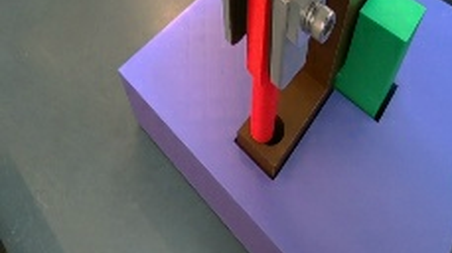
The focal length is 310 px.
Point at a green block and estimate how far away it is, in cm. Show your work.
Position in the image: (387, 24)
Edge pixels: (355, 39), (401, 60)
Size in the image = sqrt((401 - 355)**2 + (60 - 39)**2) = 51 px
Real size ~ 2.9 cm
Depth = focal length * real size / size in the image = 310 * 2.9 / 51 = 17.6 cm
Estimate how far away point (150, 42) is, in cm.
24.5
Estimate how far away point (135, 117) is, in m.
0.269
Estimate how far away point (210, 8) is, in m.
0.264
